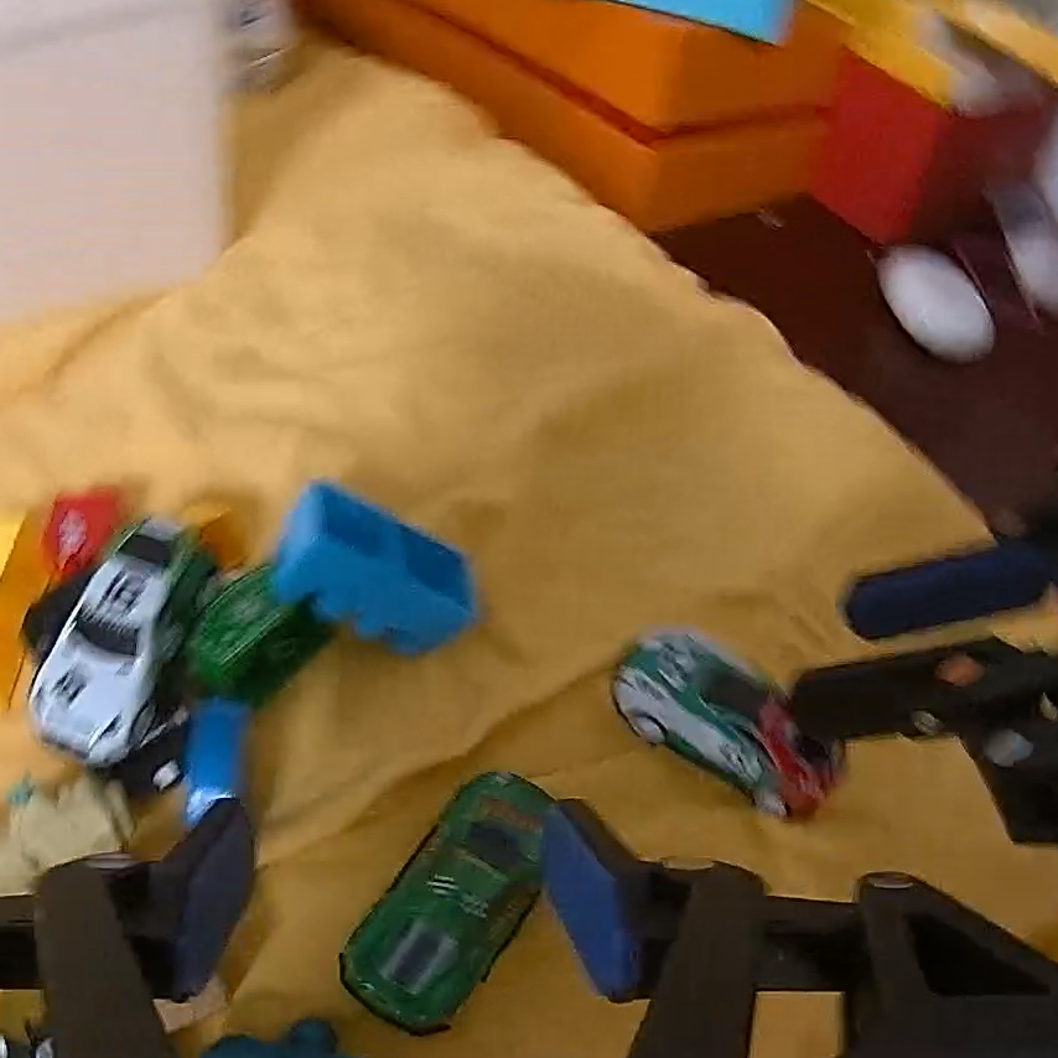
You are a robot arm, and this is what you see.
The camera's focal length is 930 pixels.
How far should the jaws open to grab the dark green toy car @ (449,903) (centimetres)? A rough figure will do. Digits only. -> 3
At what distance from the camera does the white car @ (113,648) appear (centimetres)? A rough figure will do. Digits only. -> 20
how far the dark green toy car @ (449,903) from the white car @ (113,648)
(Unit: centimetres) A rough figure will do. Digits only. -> 9
